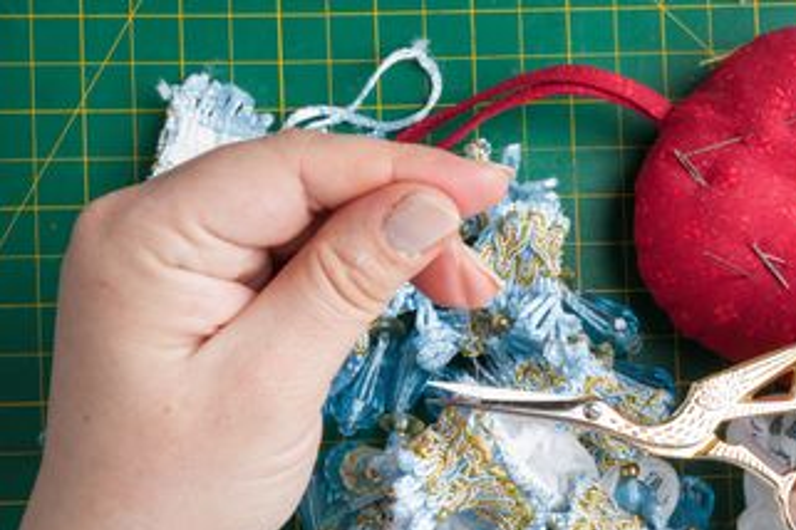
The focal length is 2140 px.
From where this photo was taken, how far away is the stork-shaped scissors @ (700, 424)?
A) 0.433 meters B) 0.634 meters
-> A
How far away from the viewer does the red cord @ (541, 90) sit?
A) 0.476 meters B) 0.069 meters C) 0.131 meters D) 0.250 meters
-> A
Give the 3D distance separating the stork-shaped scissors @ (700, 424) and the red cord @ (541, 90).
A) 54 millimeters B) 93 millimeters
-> B
